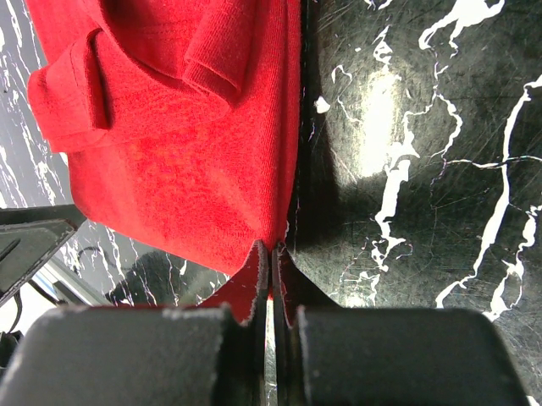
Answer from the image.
> From where this photo was taken, how far away is point <114, 147>? Roughly is fine.
about 22 cm
> Looking at this photo, would you say point <265, 236> is nearer to the camera than point <500, 65>? Answer yes or no.
no
> So how far is point <460, 117> from point <465, 183>? Roughly is fine.
about 2 cm
> Give an estimate of the distance between point <447, 123> and point <367, 51>. Roughly is fine.
about 4 cm
